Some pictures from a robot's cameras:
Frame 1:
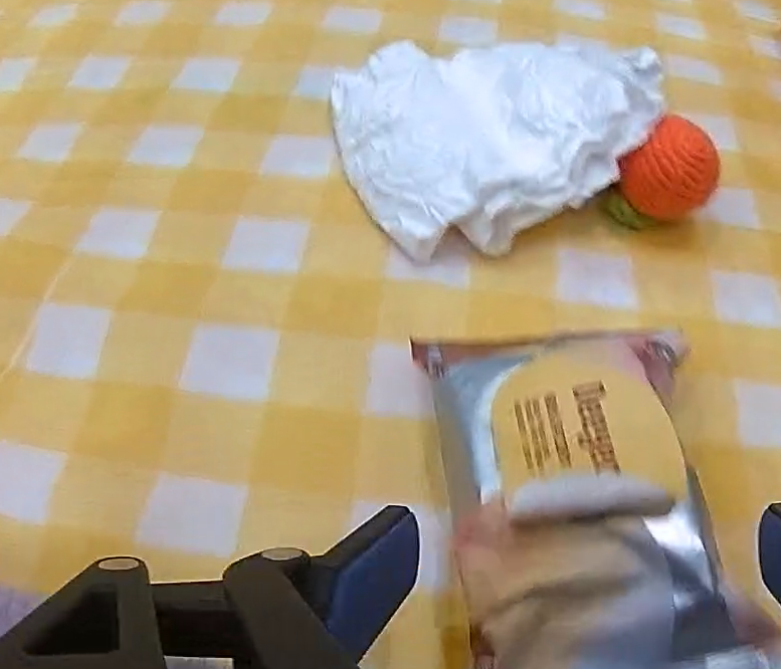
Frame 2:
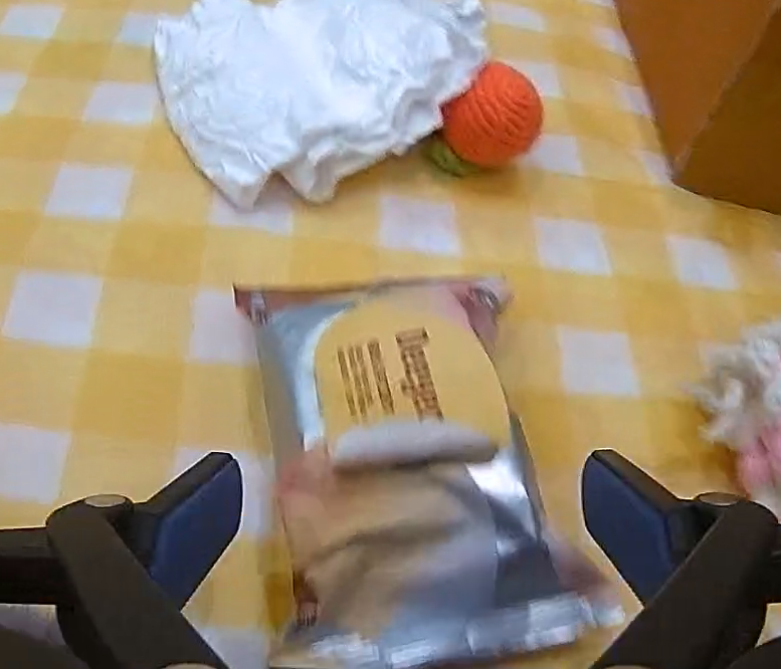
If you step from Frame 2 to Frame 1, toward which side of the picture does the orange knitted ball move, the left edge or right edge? right edge
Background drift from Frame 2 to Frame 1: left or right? right
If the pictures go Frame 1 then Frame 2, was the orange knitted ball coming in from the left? no
